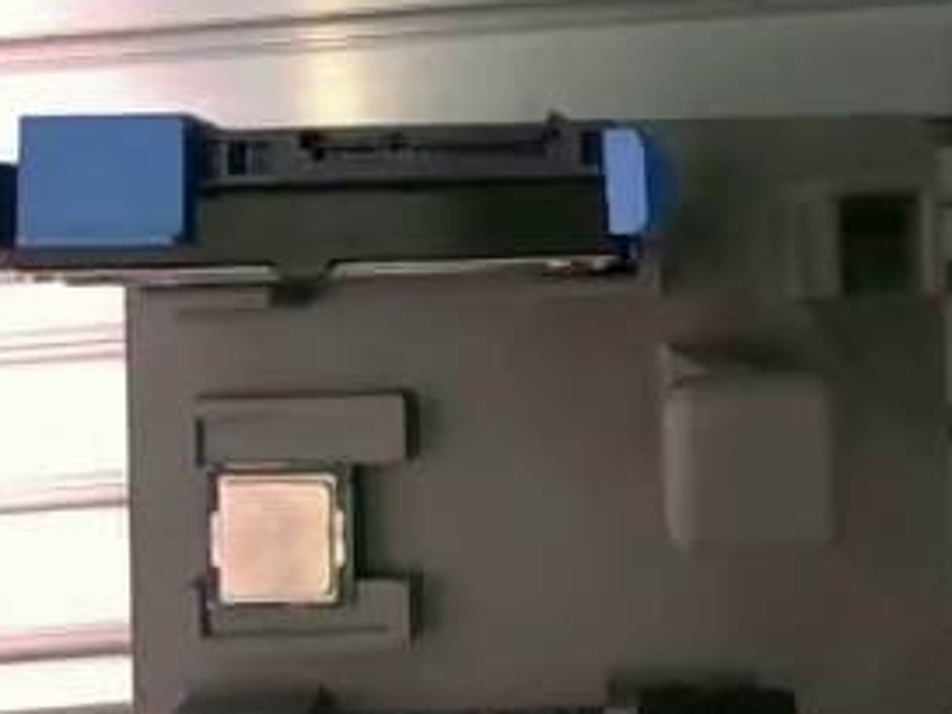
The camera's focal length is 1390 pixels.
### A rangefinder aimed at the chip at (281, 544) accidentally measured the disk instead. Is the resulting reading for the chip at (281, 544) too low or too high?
Too low

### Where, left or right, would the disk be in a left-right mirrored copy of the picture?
Right

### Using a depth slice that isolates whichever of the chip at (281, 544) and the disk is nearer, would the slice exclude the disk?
No

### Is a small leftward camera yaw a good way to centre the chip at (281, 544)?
Yes

